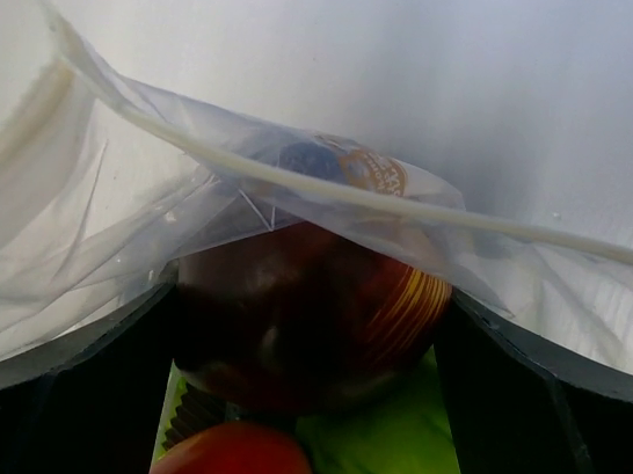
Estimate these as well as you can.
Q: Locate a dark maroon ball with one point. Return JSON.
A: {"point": [296, 321]}
